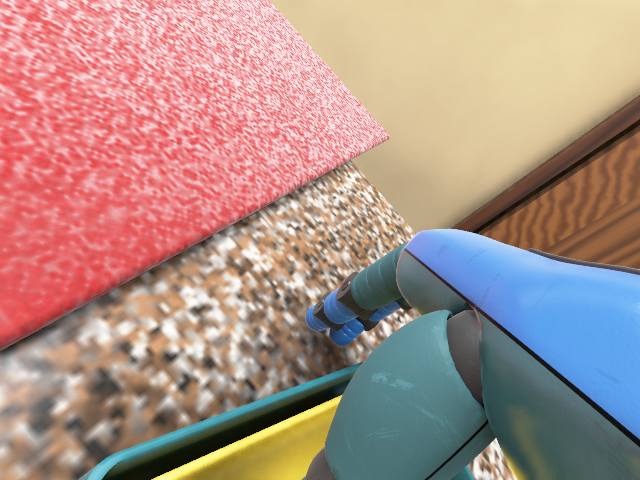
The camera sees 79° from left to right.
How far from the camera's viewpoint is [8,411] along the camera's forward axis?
0.117m

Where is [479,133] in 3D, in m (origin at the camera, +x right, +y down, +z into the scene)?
(0.497, -0.332, 1.214)

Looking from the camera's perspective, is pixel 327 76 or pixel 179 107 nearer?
pixel 179 107

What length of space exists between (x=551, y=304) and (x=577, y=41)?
1281mm

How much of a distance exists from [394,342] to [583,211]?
4.077 feet

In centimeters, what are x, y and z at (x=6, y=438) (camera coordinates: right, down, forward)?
(-9.1, 5.8, 11.4)

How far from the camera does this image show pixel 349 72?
51.71 inches

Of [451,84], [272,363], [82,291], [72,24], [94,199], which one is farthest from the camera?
[451,84]

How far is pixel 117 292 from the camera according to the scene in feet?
0.523

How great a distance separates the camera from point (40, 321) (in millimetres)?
130

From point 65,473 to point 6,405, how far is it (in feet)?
0.089

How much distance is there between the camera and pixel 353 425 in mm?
85

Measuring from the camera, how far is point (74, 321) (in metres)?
0.143

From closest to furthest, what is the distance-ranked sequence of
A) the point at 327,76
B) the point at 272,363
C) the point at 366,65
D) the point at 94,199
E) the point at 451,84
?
the point at 94,199 < the point at 272,363 < the point at 327,76 < the point at 451,84 < the point at 366,65

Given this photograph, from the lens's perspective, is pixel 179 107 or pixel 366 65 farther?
pixel 366 65

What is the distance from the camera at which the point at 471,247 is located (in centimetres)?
10.1

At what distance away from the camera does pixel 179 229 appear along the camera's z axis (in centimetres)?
18.8

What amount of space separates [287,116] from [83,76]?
0.161 meters

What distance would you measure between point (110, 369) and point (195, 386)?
3.3 cm

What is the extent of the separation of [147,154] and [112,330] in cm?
9.6

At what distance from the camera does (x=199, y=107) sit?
0.257 metres

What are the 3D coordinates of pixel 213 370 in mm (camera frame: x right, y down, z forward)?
(-46, 56, 167)

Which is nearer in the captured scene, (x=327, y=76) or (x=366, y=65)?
(x=327, y=76)
